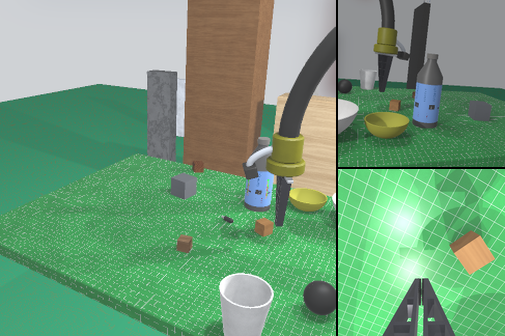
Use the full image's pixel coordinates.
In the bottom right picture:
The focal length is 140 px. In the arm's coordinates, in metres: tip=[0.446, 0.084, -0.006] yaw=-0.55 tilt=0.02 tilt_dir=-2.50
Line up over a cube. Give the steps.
Cube: pixel (472, 251)
Spot straight below the gripper: (422, 263)
Offset right in the image ~ 0.049 m
Offset up in the image ~ 0.025 m
Image right, in the arm's axes = (cos(yaw), sin(yaw)) = (cos(-0.55), sin(-0.55)) = (0.853, -0.523)
Image up, in the arm's axes = (-sin(yaw), cos(yaw)) = (0.523, 0.853)
Move = offset right * image right + offset up * image up = 0.049 * (0.853, -0.523) + 0.025 * (0.523, 0.853) = (0.055, -0.004) m
Goal = tip + move = (0.446, 0.084) + (0.055, -0.004) = (0.501, 0.080) m
Length of the move = sqrt(0.055**2 + (-0.004)**2) = 0.055 m
Lined up already (within 0.02 m)? 0.055 >= 0.02, so no
